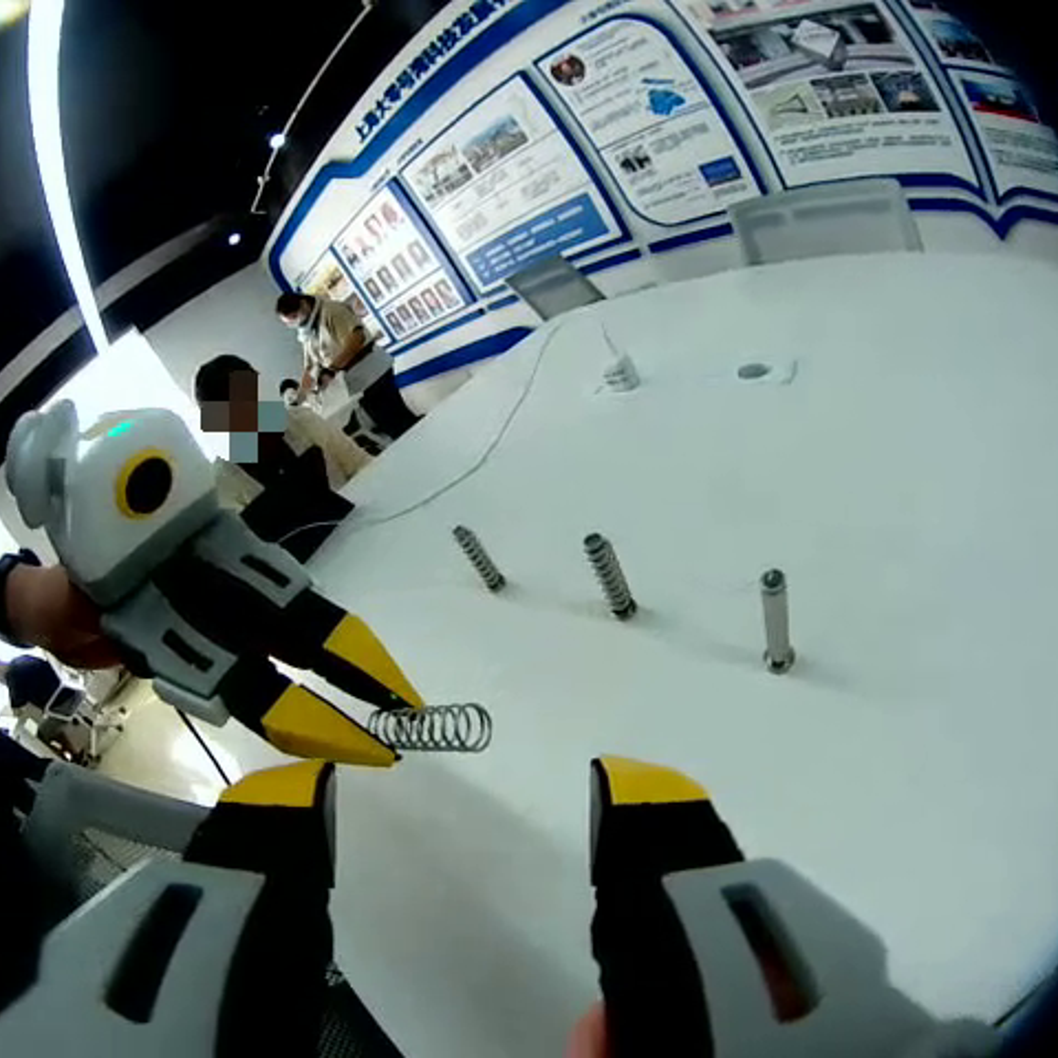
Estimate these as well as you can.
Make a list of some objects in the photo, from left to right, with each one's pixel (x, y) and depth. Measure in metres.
- white chair: [366, 435], 2.462 m
- information poster: [397, 267], 2.975 m
- information poster: [503, 188], 1.988 m
- white chair: [549, 285], 1.863 m
- metal pin: [779, 655], 0.176 m

